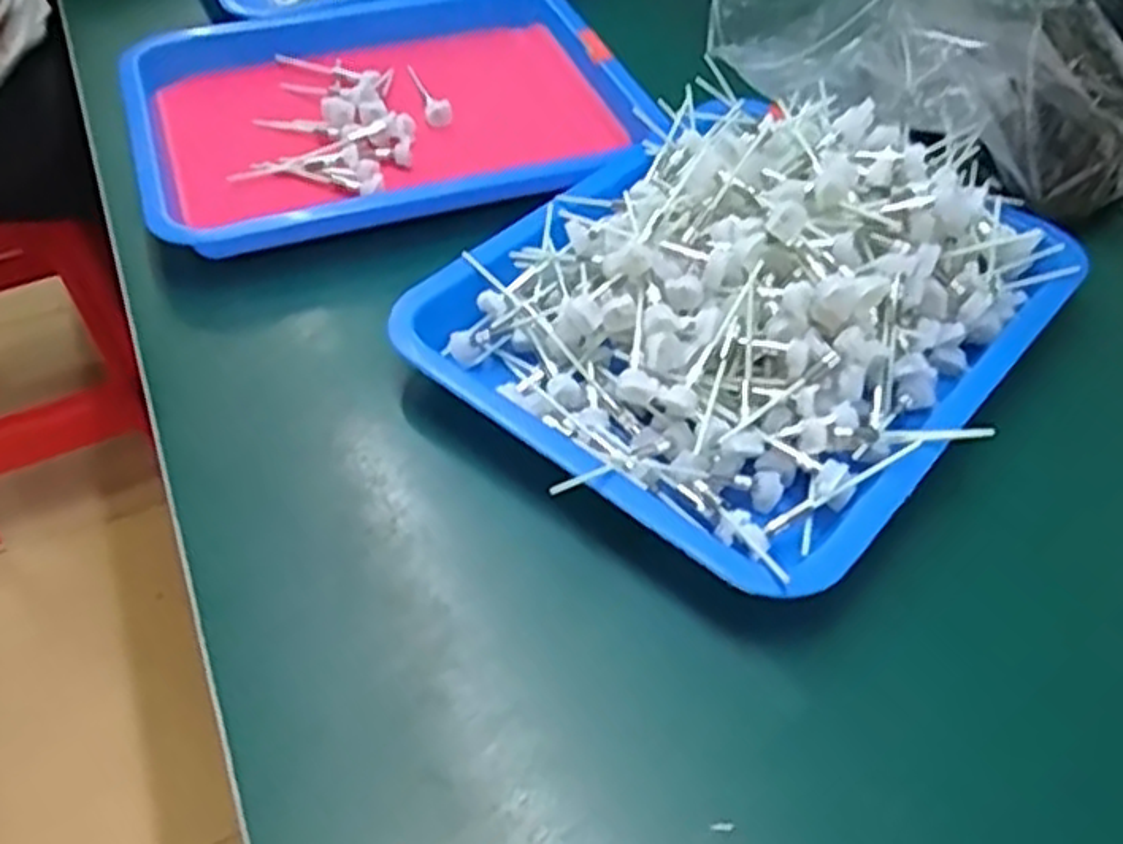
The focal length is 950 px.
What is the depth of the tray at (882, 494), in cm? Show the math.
Opposite edges: (441, 267), (861, 558)
Actual size ≈ 26.7 cm
Size in pixels = √((861 - 441)² + (558 - 267)²) = 511 px
Distance from the camera = focal length · actual size / size in pixels = 950 · 26.7 / 511 = 49.6 cm
